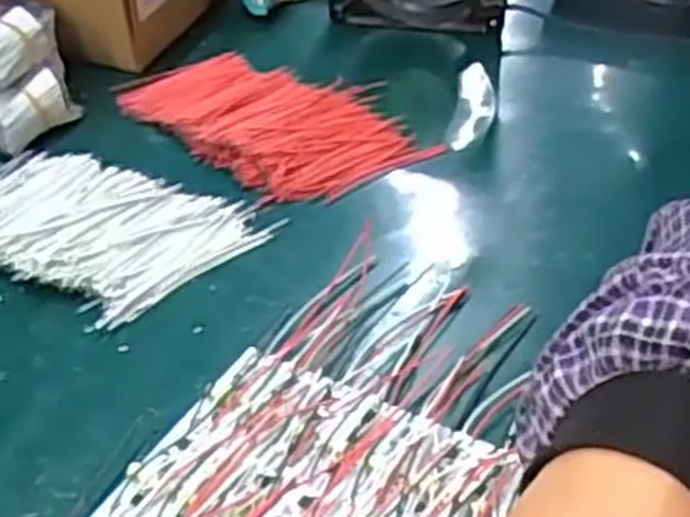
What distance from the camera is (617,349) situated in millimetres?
273

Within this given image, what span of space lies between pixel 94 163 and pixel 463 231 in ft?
0.642

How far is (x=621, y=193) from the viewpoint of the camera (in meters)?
0.498

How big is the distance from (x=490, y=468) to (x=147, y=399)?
139 millimetres

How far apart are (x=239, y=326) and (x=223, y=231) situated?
0.066m

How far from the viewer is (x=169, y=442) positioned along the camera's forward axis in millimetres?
357

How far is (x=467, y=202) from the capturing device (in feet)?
1.608

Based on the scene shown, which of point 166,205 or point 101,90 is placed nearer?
point 166,205

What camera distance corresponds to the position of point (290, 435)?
1.174 feet

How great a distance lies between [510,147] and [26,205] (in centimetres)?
25.9

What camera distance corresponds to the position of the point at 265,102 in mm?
548

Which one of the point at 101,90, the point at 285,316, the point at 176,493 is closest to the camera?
the point at 176,493

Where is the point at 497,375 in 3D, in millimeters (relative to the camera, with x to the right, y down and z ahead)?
(62, 48, 386)

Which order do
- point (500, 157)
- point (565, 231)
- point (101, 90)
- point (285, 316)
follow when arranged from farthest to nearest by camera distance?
point (101, 90), point (500, 157), point (565, 231), point (285, 316)

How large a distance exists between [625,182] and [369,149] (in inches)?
5.48

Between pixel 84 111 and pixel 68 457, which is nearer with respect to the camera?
pixel 68 457

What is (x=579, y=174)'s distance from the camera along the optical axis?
51.1cm

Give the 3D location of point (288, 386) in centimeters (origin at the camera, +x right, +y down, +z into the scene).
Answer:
(-2.2, 5.1, 37.5)

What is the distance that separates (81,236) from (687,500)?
0.309 metres

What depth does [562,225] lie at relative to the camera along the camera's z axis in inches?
18.53

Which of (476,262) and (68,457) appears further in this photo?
(476,262)

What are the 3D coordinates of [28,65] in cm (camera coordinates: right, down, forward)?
(-17.9, -10.9, 54.2)

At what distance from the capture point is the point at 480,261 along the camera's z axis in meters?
0.448
